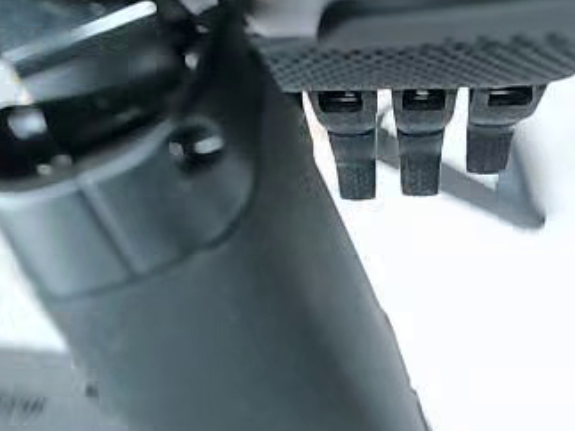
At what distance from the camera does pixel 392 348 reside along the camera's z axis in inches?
2.97

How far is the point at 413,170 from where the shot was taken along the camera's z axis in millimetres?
170

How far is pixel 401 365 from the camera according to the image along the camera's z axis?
7.7 cm

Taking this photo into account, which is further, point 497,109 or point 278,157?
point 497,109

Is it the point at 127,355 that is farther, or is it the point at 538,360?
the point at 538,360

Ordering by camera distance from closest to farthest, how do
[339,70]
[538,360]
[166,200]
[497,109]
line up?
[166,200], [339,70], [497,109], [538,360]

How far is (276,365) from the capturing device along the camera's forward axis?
0.061m

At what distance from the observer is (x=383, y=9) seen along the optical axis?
0.180 feet

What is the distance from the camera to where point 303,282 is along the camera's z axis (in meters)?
0.061

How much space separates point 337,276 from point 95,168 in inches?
1.17

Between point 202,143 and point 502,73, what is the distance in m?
0.054

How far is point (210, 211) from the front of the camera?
54 mm

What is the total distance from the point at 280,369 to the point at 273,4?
4.0 cm

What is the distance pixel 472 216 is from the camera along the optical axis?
678mm

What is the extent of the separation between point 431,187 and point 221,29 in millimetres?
144

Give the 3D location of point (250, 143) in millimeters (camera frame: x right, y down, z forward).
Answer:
(-4, -7, 56)

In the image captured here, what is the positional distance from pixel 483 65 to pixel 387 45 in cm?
2.3

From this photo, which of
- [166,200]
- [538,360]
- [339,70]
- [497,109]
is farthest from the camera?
[538,360]

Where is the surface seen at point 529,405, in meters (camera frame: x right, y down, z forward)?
(0.266, 0.209, 0.551)

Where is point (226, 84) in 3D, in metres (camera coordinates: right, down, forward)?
(-0.006, -0.013, 0.056)

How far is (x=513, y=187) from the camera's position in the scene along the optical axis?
25.18 inches

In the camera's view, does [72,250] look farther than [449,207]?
No

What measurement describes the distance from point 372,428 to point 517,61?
0.182 ft
